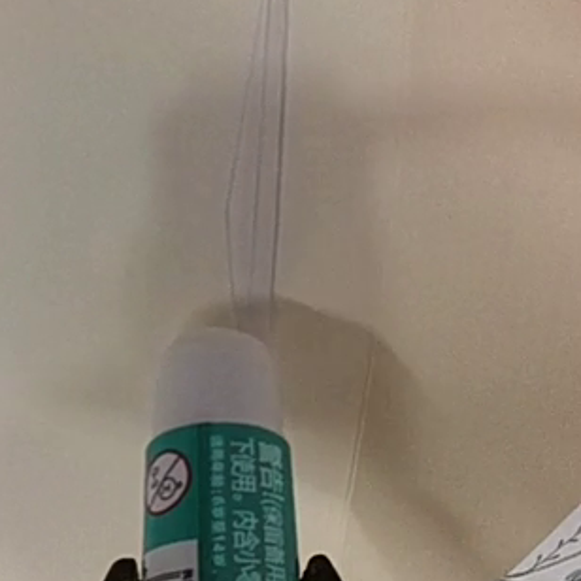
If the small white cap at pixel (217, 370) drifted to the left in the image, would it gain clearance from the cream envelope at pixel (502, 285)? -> yes
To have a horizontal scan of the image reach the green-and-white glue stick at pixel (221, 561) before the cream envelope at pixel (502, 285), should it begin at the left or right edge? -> left
